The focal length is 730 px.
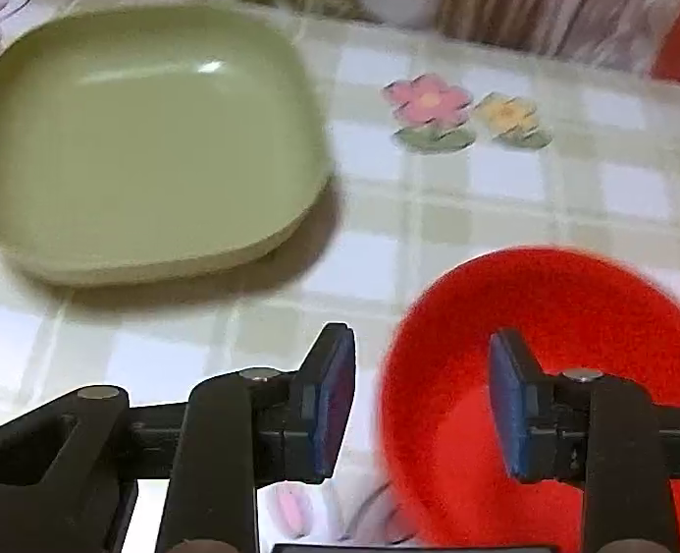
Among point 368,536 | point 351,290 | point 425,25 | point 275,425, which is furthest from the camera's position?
point 425,25

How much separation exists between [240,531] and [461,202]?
242 millimetres

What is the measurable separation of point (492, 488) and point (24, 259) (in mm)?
167

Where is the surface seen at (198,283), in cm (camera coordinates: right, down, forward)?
(-5.1, 0.3, 26.2)

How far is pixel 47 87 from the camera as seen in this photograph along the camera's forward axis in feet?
0.952

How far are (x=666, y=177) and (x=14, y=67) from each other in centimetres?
29.7

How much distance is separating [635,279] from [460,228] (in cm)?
8.8

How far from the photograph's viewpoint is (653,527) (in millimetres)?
65

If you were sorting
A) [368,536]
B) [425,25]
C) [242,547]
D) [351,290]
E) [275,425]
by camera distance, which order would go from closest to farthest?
[242,547] < [275,425] < [368,536] < [351,290] < [425,25]

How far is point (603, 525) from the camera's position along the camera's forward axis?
0.217 ft

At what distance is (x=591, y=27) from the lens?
38.3 centimetres

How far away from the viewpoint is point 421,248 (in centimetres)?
28.2

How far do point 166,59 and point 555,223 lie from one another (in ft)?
0.595

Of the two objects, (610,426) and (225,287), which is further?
(225,287)

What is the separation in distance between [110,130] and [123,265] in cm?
8.3

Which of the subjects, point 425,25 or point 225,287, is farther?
point 425,25

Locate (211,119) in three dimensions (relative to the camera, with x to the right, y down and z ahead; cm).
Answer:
(-5.4, -6.3, 29.7)

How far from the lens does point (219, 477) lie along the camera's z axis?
0.079 m

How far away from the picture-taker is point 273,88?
301 millimetres

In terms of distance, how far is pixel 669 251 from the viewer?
29.3cm

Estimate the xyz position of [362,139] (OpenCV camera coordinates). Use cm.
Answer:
(0.9, -5.8, 31.2)

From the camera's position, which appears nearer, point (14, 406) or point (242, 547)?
point (242, 547)

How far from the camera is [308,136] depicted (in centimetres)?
27.7
